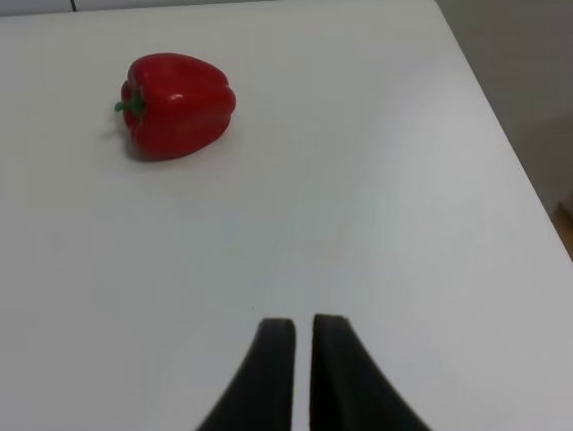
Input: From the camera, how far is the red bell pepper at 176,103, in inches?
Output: I'd estimate 19.0 inches.
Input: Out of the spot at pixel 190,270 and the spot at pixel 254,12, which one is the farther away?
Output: The spot at pixel 254,12 is the farther one.
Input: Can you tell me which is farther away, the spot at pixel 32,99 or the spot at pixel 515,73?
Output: The spot at pixel 515,73.
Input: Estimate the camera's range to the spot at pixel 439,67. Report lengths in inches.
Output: I'd say 24.2 inches.
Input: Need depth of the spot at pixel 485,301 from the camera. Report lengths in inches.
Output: 17.4 inches or so.
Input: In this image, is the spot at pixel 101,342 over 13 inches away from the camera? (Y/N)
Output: Y
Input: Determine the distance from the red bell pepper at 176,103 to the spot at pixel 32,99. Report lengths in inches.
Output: Close to 6.7 inches.
